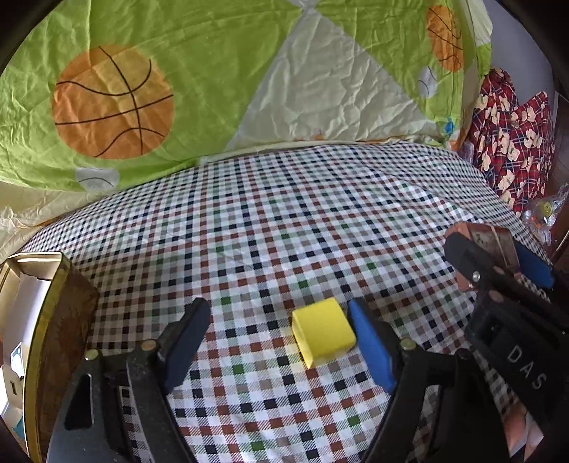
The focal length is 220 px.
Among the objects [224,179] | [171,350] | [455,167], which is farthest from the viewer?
[455,167]

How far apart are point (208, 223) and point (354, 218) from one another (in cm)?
13.7

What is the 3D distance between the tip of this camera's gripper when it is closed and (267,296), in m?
0.016

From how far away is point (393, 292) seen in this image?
0.464 ft

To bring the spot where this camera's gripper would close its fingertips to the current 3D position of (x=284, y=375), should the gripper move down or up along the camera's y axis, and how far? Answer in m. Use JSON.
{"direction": "down", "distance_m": 0.041}

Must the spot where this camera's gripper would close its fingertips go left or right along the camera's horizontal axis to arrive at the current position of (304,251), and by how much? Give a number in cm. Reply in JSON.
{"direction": "right", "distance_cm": 2.1}

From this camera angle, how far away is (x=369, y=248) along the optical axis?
0.170 metres

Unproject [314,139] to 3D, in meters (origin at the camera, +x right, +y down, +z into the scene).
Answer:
(0.053, -0.152, 0.291)

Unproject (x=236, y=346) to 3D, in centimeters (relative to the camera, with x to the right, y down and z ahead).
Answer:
(-2.5, 6.3, 12.2)

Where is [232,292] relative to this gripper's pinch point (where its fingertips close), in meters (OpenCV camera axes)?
(-0.032, 0.000, 0.017)

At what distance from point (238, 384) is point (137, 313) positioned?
9.3 centimetres

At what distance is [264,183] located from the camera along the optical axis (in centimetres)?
23.5

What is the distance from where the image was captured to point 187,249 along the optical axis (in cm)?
17.6

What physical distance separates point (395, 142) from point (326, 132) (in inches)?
5.52

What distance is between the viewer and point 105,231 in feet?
0.640

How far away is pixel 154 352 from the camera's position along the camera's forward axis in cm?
6.4

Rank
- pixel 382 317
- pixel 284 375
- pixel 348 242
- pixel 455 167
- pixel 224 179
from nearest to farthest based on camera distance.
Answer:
pixel 284 375
pixel 382 317
pixel 348 242
pixel 224 179
pixel 455 167

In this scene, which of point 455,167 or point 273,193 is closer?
point 273,193

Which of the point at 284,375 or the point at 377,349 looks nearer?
the point at 377,349

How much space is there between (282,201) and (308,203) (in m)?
0.027

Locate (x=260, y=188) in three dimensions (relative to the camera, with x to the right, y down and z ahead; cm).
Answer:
(-1.9, -5.9, 22.8)

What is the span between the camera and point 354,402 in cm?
9.4

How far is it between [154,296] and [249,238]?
0.302 feet

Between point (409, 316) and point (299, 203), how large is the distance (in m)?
0.142

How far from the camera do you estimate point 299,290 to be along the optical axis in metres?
0.148

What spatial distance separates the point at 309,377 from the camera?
0.107m
